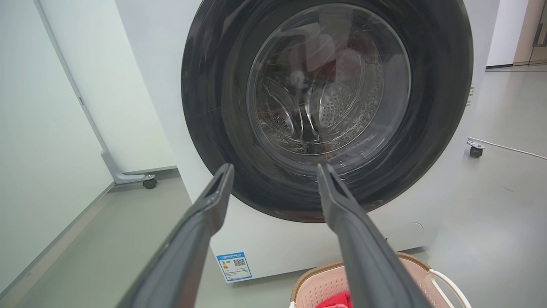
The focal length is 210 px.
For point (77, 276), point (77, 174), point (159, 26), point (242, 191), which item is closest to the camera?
point (159, 26)

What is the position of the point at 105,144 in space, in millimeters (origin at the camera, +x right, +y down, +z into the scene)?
(-896, -103, 1085)

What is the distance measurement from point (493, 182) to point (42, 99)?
1.825m

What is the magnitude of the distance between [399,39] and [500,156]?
45.61 inches

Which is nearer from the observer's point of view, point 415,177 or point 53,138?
point 415,177

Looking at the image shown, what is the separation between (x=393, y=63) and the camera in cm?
36.7

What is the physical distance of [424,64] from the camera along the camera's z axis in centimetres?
34.9

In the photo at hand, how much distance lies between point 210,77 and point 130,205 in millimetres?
970

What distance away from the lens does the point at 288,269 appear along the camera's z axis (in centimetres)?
56.0

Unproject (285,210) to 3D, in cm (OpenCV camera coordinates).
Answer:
(2.5, 9.6, 43.1)

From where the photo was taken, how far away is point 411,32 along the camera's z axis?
32.1cm

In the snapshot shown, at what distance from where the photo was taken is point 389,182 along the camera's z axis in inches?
17.33

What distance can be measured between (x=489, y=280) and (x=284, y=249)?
0.549 m

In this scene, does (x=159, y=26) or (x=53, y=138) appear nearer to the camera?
(x=159, y=26)

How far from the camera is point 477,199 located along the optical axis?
0.771 meters

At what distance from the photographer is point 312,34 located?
32.5 cm

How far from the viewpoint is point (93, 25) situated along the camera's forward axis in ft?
2.688

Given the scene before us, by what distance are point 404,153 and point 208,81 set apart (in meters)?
0.397

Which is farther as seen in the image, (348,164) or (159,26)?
(348,164)

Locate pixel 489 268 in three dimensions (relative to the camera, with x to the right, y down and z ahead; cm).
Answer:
(59.8, 29.0, 53.9)

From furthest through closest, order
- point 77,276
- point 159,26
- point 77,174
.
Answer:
point 77,174 → point 77,276 → point 159,26

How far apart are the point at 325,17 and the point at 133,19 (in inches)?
11.04

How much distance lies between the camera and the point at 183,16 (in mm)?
289
